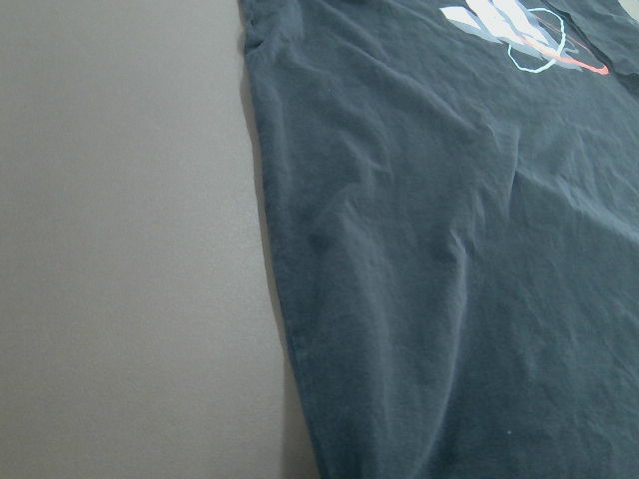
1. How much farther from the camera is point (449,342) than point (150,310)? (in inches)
The additional distance from the camera to point (449,342), beyond point (150,310), is 1.4 inches.
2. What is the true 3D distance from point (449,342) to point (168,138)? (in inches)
The 3D distance between point (449,342) and point (168,138) comes to 6.8 inches.
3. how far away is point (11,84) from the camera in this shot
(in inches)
The depth of point (11,84) is 8.5 inches.
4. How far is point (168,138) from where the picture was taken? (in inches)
The camera is separated from point (168,138) by 9.2 inches.
